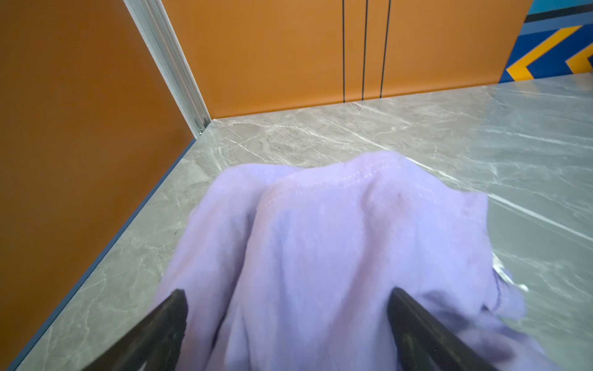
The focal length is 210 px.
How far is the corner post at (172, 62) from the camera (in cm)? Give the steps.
Actual size ≈ 5.7 cm
Edges: (159, 69), (185, 56)
Size in the image = √((185 - 159)² + (69 - 56)²) = 29 px
Distance from the camera = focal length · actual size / size in the image = 210 · 5.7 / 29 = 41.3 cm
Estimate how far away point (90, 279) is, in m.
0.222
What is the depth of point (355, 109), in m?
0.377
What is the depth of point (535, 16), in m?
0.323
